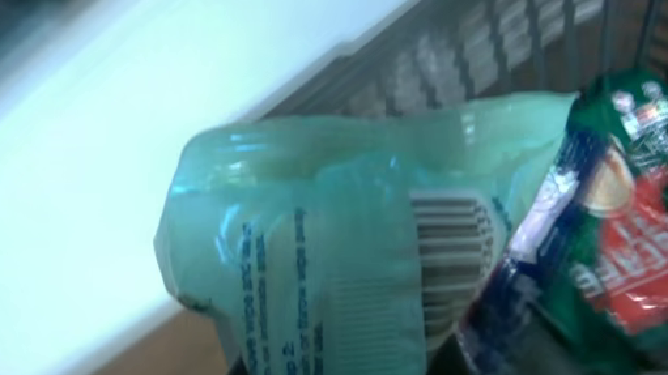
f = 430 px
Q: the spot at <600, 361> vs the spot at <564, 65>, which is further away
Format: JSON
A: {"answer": "spot at <564, 65>"}
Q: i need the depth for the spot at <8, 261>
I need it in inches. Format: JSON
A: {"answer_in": 18.1}
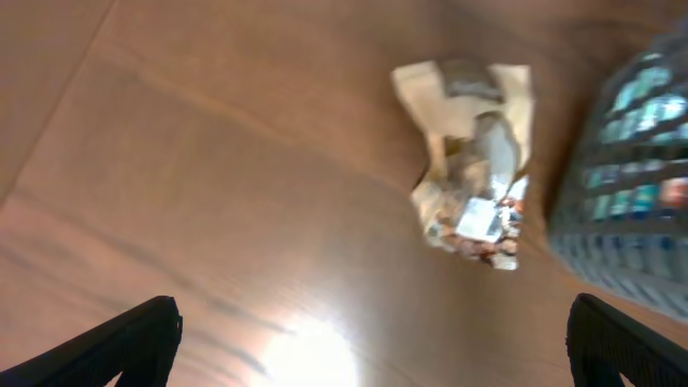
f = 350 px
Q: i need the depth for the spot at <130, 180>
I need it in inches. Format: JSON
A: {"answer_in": 16.0}
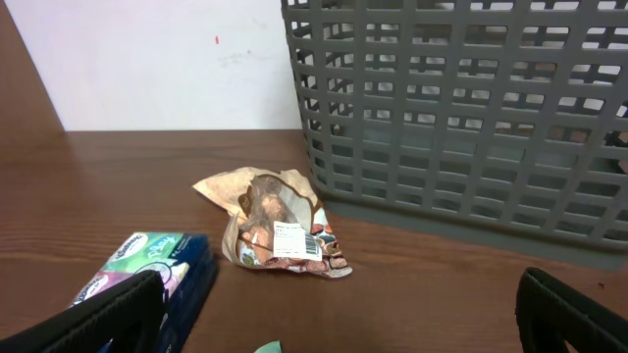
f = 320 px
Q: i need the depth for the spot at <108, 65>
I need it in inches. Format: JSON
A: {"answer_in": 23.0}
